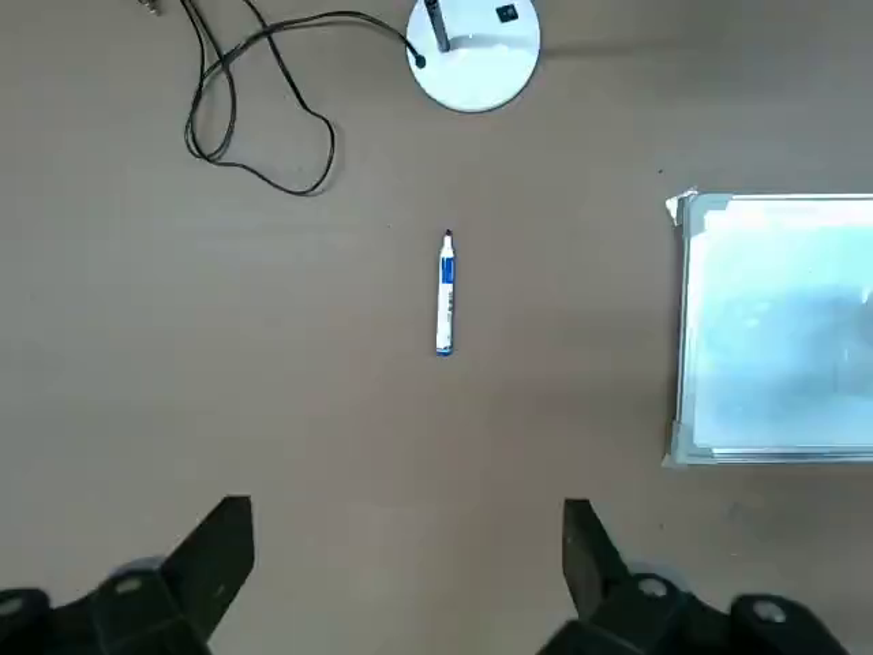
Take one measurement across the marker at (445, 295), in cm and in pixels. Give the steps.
True size ~ 13.8 cm
Opposite edges: (443, 355), (448, 230)
Size in pixels = sqrt((448 - 443)**2 + (355 - 230)**2) = 125 px
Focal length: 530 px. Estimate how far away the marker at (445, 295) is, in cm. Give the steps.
Depth = focal length * true size / size in pixels = 530 * 13.8 / 125 = 58.5 cm
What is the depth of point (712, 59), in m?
0.550
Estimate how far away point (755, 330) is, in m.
0.576
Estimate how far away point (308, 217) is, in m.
0.582
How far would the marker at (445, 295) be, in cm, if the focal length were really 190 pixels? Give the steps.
Depth = focal length * true size / size in pixels = 190 * 13.8 / 125 = 21.0 cm
